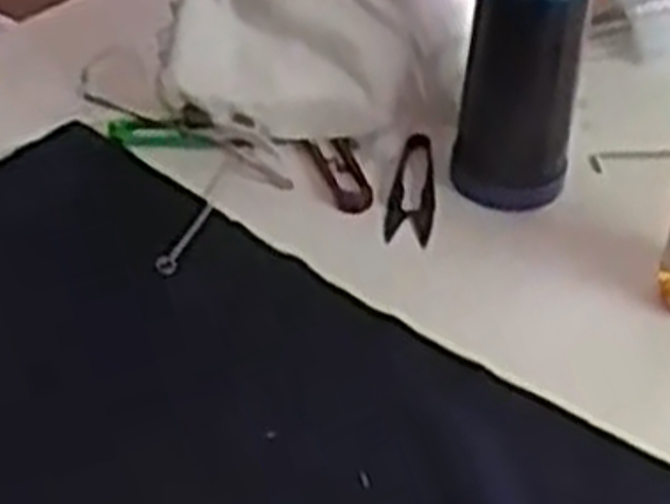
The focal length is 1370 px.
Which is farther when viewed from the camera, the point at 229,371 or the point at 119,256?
the point at 119,256

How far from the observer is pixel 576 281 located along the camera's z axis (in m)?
0.743

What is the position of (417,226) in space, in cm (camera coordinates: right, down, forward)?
(4.6, -1.4, 76.5)

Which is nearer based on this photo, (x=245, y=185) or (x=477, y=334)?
(x=477, y=334)

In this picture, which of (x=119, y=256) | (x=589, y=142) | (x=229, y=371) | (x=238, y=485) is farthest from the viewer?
(x=589, y=142)

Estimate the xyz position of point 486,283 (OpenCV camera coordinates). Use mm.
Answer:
(82, 17, 736)

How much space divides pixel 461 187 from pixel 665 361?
0.167m

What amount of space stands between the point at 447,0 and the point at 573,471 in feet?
0.972

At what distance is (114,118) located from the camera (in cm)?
81.1

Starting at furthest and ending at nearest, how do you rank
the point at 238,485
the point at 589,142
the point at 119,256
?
the point at 589,142
the point at 119,256
the point at 238,485

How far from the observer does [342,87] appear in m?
0.792

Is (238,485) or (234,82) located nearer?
(238,485)

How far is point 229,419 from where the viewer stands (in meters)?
0.631

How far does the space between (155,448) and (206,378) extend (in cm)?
4.8

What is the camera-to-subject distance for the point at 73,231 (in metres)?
0.755

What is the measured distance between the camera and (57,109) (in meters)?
0.801

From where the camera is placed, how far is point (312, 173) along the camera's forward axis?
79.9 cm

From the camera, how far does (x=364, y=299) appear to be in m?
0.717

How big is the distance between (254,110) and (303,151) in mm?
38

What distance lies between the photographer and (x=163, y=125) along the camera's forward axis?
0.823 m

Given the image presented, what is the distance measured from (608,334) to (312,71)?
22.8cm

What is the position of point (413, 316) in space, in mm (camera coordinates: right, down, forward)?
(41, 33, 709)

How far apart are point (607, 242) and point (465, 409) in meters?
0.153
